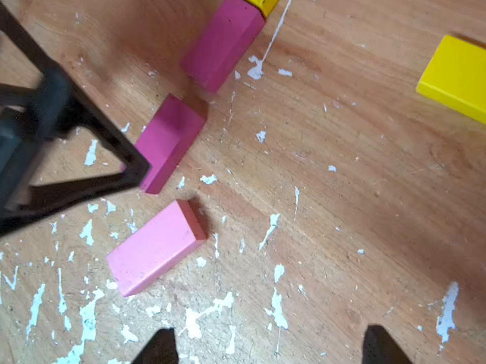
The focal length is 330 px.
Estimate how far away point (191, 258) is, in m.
0.223
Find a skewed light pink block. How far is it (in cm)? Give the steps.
Pixel: (158, 247)
Edge pixels: (115, 279), (197, 214)
Size in the image = sqrt((197 - 115)^2 + (279 - 214)^2) = 105 px
Actual size ≈ 6.7 cm
Depth = focal length * actual size / size in the image = 330 * 6.7 / 105 = 21.1 cm
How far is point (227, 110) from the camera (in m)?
0.237
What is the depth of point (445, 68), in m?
0.184
